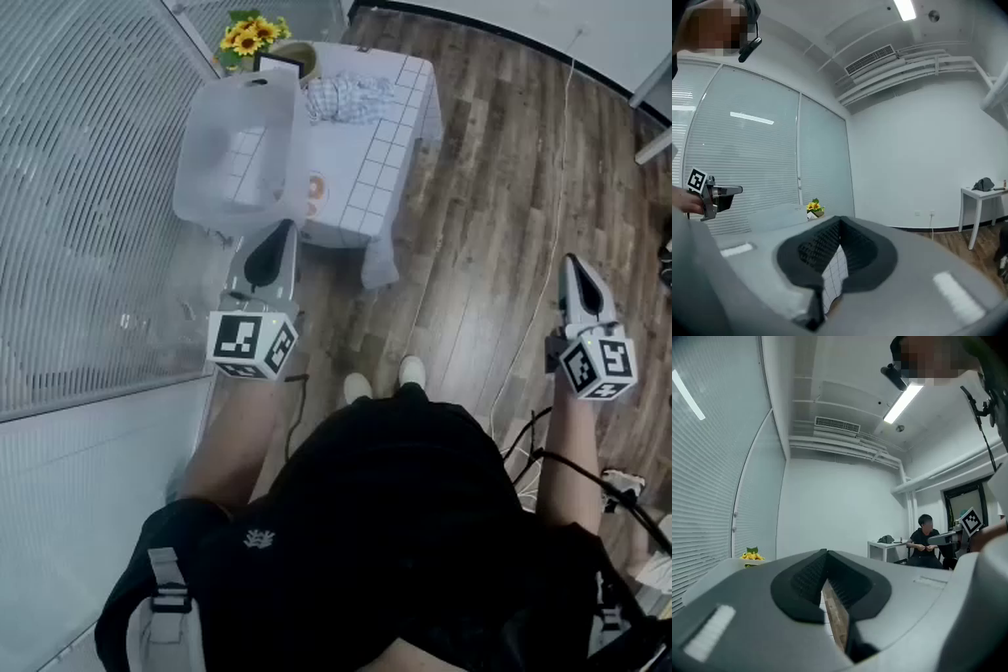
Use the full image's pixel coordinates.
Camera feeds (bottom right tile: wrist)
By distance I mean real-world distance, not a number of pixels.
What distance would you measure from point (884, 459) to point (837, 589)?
10.292 ft

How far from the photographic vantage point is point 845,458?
2.666m

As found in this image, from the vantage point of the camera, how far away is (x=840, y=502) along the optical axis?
225.3cm

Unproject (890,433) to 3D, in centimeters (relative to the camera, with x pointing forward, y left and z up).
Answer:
(235.8, -148.5, 200.2)

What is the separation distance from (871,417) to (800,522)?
291.5 centimetres

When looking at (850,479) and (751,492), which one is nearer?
(751,492)

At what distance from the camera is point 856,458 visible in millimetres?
2834

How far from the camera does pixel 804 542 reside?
1.741 m

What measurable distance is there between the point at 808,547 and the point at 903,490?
291.4cm

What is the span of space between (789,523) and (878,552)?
7.017 feet

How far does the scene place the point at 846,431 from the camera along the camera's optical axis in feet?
6.091

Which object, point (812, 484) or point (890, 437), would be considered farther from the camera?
point (890, 437)

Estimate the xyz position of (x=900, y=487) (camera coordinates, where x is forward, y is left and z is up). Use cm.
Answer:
(267.8, -173.9, 45.4)

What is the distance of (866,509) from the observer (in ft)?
8.085

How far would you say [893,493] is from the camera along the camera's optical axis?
2.986m

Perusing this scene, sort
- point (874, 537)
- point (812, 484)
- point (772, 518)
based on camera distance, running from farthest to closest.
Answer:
point (874, 537) > point (812, 484) > point (772, 518)

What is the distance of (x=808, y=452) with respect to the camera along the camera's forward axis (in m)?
2.327
